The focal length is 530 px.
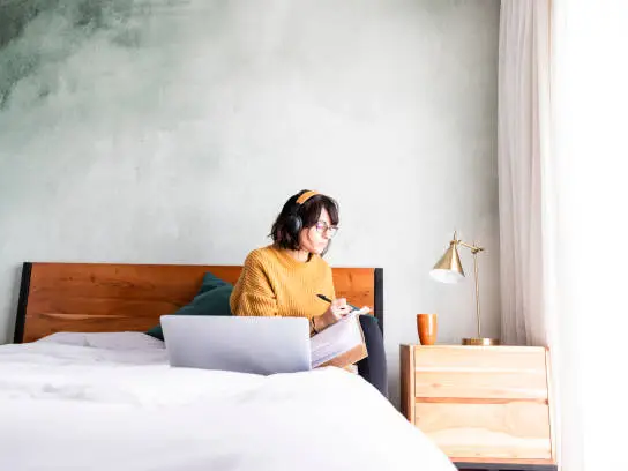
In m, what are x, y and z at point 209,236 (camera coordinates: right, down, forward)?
(-0.58, 0.00, 2.93)

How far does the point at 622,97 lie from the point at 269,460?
1.73 meters

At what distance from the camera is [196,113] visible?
3.08 metres

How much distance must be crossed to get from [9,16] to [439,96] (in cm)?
264

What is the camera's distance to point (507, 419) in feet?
7.13

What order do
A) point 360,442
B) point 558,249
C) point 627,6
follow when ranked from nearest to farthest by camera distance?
point 360,442 → point 627,6 → point 558,249

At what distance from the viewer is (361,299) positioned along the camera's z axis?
275cm

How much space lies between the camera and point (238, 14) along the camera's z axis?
3170 millimetres

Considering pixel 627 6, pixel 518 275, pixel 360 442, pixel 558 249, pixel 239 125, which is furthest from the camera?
pixel 239 125

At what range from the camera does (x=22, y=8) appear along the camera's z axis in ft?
10.7

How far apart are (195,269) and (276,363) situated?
158cm

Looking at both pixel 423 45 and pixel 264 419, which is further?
pixel 423 45

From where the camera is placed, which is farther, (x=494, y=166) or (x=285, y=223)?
(x=494, y=166)

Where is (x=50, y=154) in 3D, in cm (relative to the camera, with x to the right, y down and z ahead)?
(-153, -47, 309)

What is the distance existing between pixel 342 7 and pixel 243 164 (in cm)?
111

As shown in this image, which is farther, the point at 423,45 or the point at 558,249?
the point at 423,45

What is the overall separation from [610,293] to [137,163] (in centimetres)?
244

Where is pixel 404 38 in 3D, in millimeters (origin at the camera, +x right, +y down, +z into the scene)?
(527, -1144, 3084)

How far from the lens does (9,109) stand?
10.3ft

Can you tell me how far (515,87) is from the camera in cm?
269

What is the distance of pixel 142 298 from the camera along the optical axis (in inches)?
111

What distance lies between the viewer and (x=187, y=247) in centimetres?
293

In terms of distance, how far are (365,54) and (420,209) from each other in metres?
0.97
